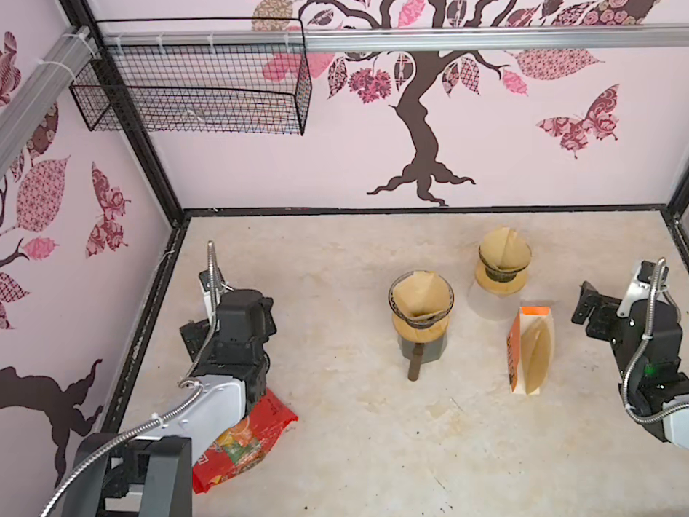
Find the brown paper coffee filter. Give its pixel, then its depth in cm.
(420, 293), 90.7 cm
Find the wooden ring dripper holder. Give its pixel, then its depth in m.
(421, 336), 0.895 m
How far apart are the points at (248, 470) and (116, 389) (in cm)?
34.2
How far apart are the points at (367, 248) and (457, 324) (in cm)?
26.8
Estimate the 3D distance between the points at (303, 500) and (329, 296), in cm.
39.0
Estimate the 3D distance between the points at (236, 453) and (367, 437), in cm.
21.3
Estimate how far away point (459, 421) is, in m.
0.915
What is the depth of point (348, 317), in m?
1.049
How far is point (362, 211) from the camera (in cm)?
124.5
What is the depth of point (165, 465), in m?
0.447
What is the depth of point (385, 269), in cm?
114.1
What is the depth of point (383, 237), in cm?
120.6
